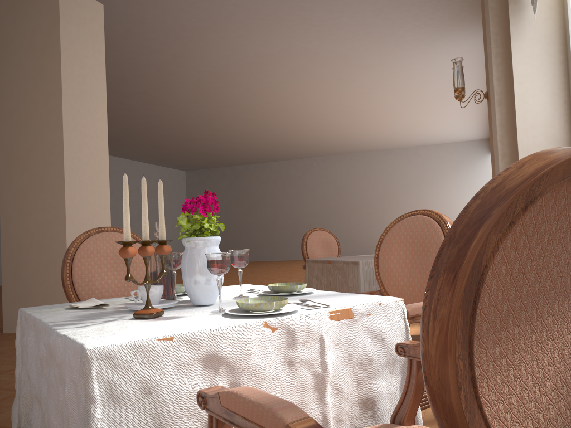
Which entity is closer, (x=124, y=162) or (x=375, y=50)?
(x=375, y=50)

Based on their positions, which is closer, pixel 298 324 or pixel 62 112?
pixel 298 324

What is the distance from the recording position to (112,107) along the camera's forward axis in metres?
11.1

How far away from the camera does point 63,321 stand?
113cm

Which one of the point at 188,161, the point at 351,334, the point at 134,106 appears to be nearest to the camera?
the point at 351,334

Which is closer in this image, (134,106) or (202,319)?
(202,319)

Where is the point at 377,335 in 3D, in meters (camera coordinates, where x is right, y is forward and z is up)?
(0.22, 1.18, -0.28)

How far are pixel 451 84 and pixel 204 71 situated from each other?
532 centimetres

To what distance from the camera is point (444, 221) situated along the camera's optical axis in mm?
1786

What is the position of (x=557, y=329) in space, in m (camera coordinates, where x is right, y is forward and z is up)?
(0.34, 0.63, -0.14)

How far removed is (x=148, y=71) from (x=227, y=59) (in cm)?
151

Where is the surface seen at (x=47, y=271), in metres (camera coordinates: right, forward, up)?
(-2.41, 5.01, -0.52)

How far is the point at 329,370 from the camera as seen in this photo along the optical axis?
1.08 metres

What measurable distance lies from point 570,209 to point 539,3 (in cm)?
362

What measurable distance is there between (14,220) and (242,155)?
13.3 metres

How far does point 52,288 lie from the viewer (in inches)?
196

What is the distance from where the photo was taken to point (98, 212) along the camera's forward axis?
5.37 metres

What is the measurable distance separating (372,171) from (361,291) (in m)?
15.8

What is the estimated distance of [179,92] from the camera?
1027 centimetres

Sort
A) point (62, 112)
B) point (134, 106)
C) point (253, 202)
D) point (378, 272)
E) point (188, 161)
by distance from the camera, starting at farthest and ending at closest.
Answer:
point (253, 202)
point (188, 161)
point (134, 106)
point (62, 112)
point (378, 272)

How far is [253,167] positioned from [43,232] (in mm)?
15478

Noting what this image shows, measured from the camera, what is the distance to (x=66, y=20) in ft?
16.7

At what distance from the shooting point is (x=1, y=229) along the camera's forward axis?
5.24 metres
